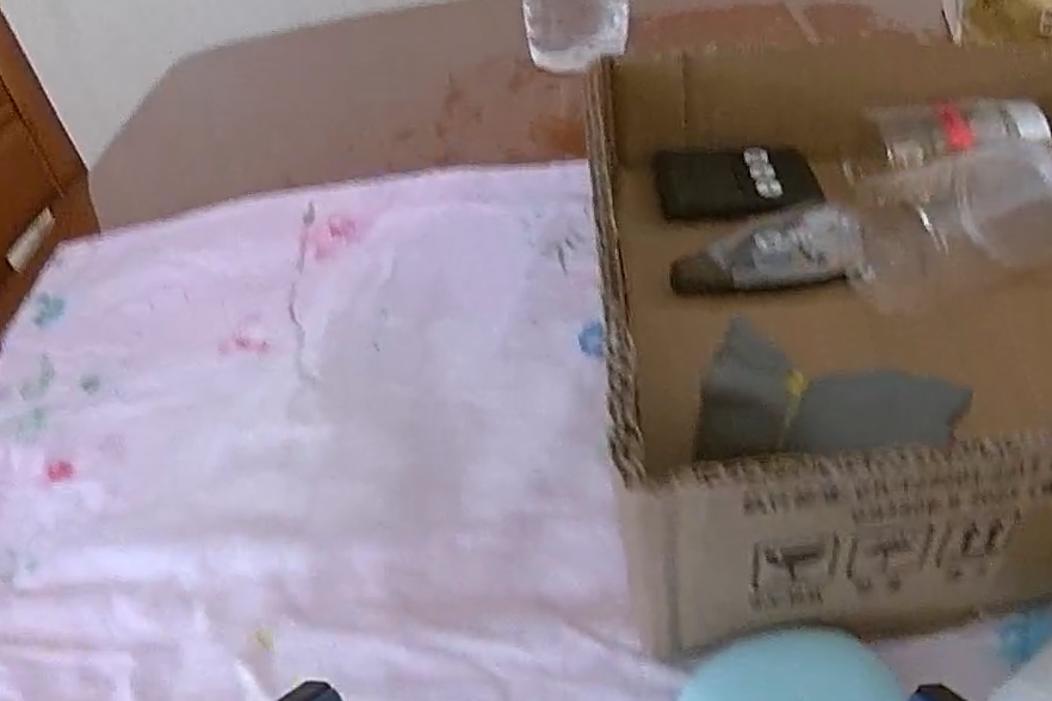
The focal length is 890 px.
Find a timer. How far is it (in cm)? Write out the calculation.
Location: (736, 181)
Opposite edges: (653, 186), (819, 183)
Size in pixels = √((819 − 653)² + (186 − 183)²) = 166 px
Physical size ≈ 7.0 cm
Depth = focal length × physical size ÷ size in pixels = 890 × 7.0 ÷ 166 = 37.5 cm
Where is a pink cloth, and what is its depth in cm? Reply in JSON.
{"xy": [217, 445], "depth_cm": 29.7}
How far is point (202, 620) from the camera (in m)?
0.25
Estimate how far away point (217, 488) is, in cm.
28.3
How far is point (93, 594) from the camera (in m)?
0.26
